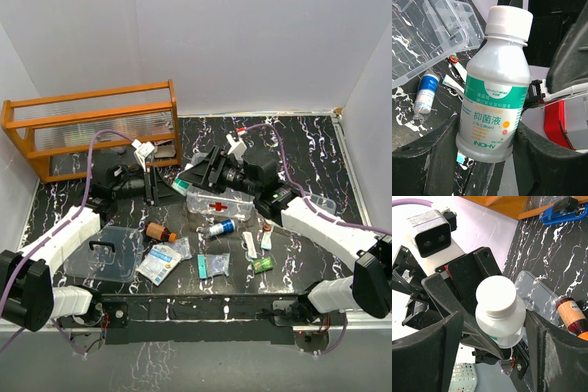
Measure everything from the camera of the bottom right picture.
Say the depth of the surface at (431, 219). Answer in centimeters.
About 17.6 centimeters from the camera.
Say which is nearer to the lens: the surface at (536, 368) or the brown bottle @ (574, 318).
The surface at (536, 368) sits closer.
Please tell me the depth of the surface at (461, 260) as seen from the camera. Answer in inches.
It's about 8.2 inches away.
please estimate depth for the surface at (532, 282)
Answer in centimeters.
51.3 centimeters from the camera.
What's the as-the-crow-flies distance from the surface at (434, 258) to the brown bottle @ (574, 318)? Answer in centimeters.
Close to 27.4 centimeters.
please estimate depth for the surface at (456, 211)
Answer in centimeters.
The surface at (456, 211) sits about 60.6 centimeters away.
